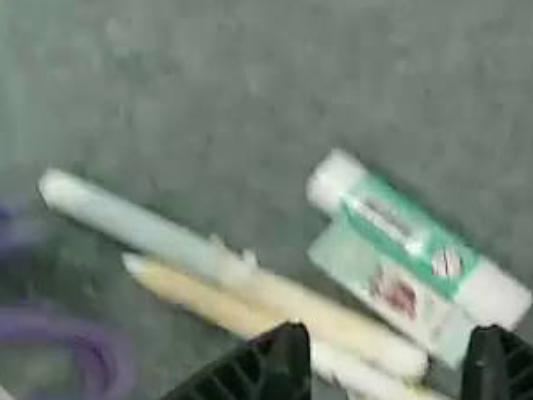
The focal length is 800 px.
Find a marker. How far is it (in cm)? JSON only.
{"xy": [132, 225], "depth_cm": 27.2}
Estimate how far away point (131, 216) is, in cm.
27.4
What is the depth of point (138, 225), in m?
0.272
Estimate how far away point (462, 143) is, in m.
0.290
